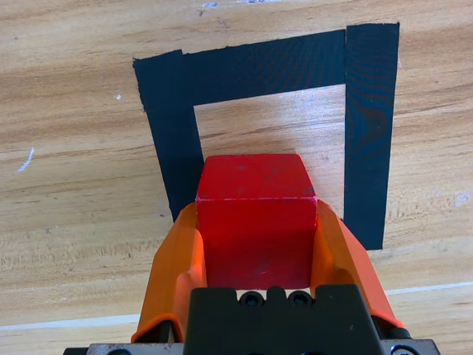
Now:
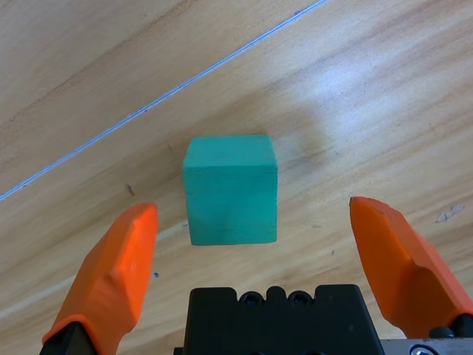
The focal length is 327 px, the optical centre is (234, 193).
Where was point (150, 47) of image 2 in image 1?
out of view
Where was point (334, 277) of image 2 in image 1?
out of view
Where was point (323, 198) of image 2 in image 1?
out of view
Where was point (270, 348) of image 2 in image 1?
on the gripper
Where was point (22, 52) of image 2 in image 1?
out of view
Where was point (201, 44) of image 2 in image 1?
out of view
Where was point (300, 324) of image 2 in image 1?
on the gripper
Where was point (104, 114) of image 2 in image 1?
out of view
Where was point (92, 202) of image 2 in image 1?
out of view
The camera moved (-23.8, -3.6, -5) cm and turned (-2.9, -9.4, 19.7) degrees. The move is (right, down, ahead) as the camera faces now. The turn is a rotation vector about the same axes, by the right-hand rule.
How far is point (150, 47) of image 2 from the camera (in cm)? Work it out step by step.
Same point in image 1: out of view, so can't triangulate
Estimated depth ~ 15.0 cm
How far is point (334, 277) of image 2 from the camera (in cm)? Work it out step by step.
Same point in image 1: out of view, so can't triangulate
Estimated depth ~ 21.5 cm
